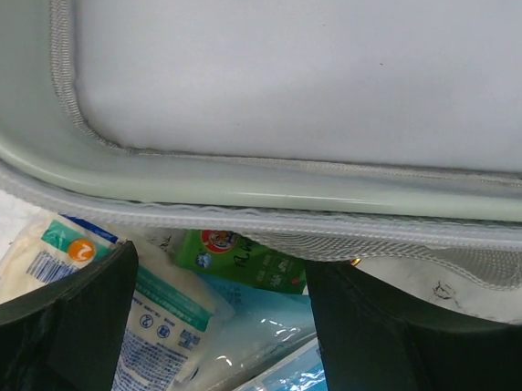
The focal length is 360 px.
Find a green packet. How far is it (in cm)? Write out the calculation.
Location: (237, 261)
Endpoints: (179, 243), (304, 275)
Size in pixels = √((304 − 179)² + (275 − 243)²) = 129 px
Physical size ≈ 5.4 cm
Distance = focal length × physical size ÷ size in pixels = 360 × 5.4 ÷ 129 = 15.1 cm
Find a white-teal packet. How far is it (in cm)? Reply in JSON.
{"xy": [156, 321], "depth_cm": 15.0}
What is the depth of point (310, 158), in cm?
15.1
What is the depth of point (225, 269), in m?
0.145
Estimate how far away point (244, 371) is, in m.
0.167
